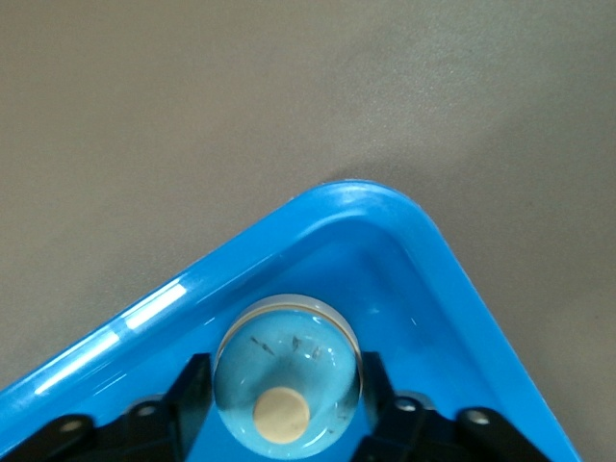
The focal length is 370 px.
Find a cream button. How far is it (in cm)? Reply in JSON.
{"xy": [281, 414], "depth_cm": 12.6}
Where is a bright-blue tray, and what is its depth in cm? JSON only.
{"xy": [351, 244], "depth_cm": 16.1}
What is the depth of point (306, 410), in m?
0.127
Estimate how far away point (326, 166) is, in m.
0.167
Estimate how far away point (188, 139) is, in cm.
16.8
